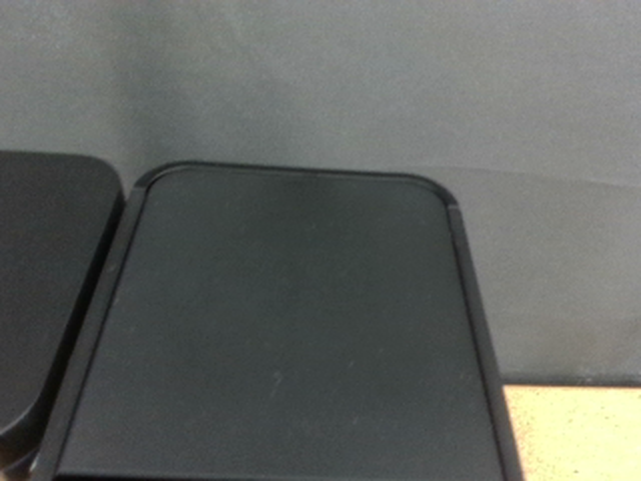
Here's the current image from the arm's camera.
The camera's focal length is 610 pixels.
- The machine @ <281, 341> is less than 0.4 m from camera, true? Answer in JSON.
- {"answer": true}
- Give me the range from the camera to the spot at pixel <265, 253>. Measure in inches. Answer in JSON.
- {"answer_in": 8.0}
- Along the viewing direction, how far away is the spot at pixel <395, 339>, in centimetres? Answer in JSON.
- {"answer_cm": 18.3}
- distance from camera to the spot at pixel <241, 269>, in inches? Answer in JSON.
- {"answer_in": 7.8}
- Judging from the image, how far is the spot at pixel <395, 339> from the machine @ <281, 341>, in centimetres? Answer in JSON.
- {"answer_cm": 3.4}
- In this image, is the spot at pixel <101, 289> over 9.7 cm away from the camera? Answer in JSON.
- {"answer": true}
